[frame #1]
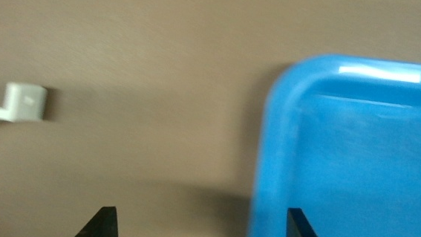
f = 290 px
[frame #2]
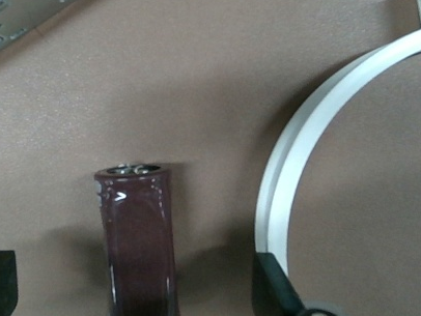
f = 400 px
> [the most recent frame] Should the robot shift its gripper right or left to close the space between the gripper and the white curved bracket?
right
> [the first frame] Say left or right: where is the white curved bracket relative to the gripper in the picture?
left
